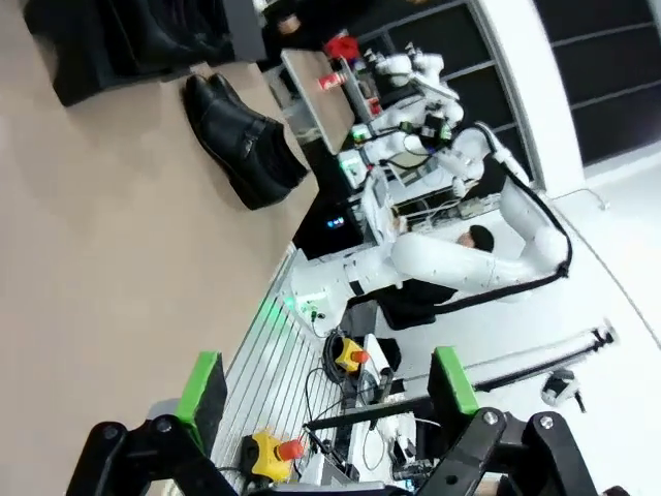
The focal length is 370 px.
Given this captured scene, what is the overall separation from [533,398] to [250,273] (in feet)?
8.27

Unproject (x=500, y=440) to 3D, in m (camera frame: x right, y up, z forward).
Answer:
(0.047, -0.052, 0.088)

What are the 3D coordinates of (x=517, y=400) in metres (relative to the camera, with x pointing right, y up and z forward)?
(1.359, -1.058, 2.330)

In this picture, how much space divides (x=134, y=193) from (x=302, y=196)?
0.54 m

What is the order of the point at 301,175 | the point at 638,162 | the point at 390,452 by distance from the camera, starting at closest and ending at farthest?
the point at 301,175, the point at 390,452, the point at 638,162

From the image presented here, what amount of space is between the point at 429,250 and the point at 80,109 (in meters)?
0.73

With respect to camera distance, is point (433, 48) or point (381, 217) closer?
point (381, 217)

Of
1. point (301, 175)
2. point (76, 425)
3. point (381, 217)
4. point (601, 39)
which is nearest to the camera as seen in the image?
point (76, 425)

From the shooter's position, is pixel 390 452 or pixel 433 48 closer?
pixel 390 452

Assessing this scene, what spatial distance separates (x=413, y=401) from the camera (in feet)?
2.23

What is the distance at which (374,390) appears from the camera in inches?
44.19

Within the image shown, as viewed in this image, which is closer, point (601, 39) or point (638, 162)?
point (601, 39)

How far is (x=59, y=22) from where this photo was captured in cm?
28.2

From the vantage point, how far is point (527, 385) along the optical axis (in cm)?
237.2

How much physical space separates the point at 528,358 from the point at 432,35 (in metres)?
4.23

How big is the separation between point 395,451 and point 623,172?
169.41 inches

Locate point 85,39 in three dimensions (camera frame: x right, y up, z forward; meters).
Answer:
(-0.262, 0.229, 0.292)

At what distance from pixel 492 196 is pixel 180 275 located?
4.54 metres

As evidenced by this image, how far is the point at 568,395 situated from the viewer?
3.439 feet

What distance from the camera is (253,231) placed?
25.78 inches

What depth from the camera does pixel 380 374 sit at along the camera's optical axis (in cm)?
120.3

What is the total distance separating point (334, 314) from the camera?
1005mm

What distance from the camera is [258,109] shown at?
2.770ft
